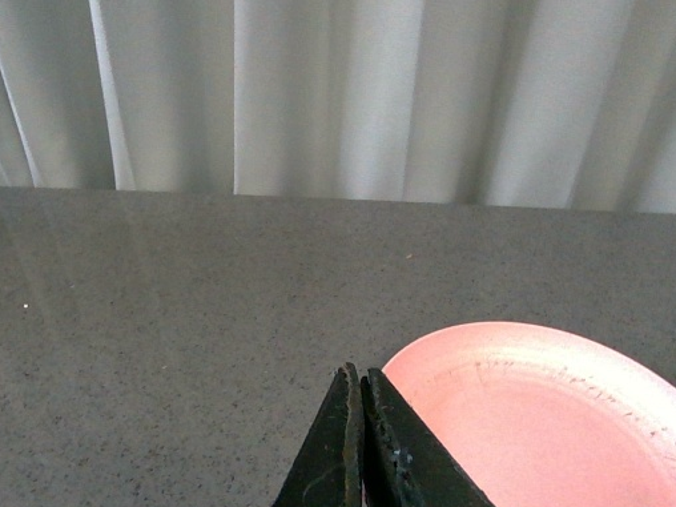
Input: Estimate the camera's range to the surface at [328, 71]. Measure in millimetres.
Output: 590mm
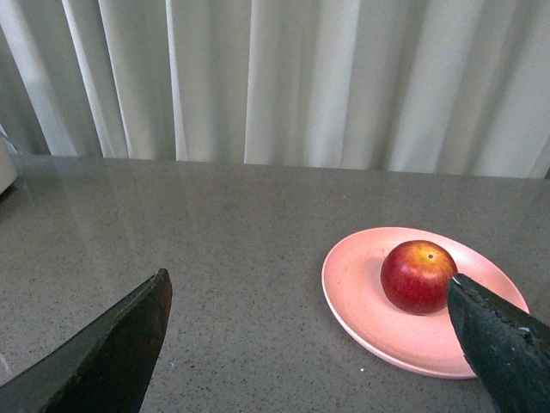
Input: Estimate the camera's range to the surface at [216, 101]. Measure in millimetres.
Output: 684mm
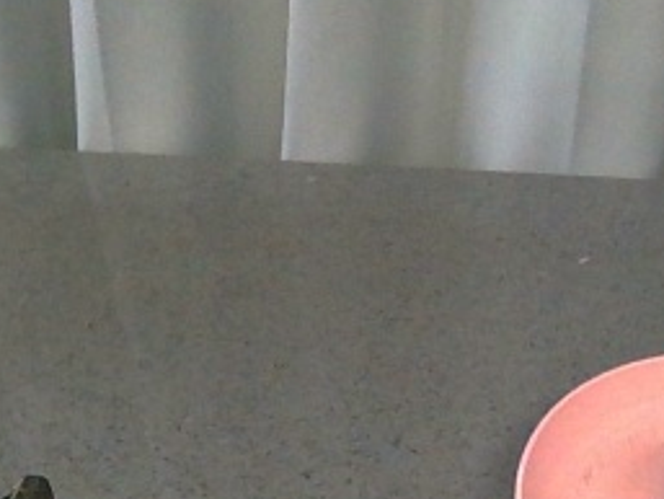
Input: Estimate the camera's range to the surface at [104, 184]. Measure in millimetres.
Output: 731mm
